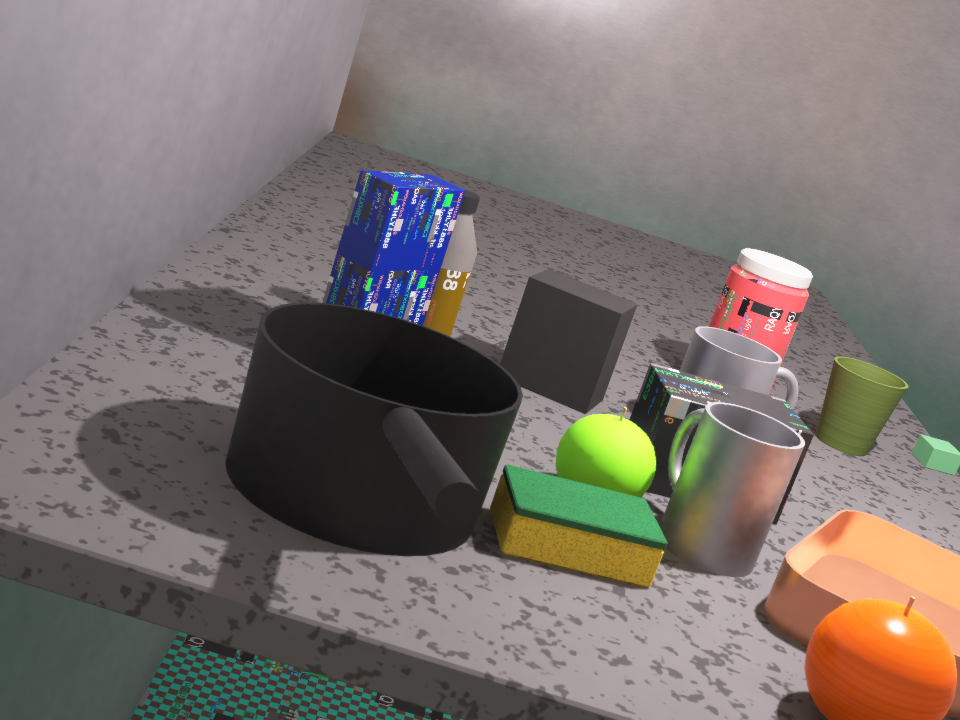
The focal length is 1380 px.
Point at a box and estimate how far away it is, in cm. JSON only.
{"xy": [567, 339], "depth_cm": 117.9}
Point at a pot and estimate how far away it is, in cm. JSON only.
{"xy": [346, 435], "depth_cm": 79.1}
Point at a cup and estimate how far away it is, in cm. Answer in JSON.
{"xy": [857, 405], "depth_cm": 130.1}
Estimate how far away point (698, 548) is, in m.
0.945
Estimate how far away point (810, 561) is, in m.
0.995
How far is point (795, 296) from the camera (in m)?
1.312
